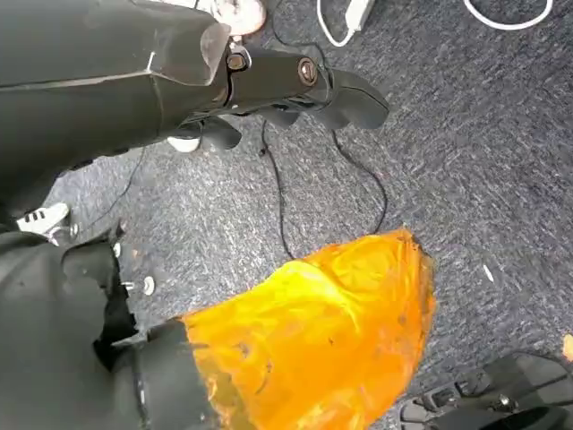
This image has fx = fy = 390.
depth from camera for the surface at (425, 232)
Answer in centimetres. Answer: 64.3 cm.
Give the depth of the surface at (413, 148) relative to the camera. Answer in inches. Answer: 26.9 in.
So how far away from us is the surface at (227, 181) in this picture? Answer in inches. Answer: 37.0 in.
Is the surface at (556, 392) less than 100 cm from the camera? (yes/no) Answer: Yes.
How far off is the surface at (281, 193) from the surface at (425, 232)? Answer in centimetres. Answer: 32.2 cm.
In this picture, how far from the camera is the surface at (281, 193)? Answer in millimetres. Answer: 838 mm.
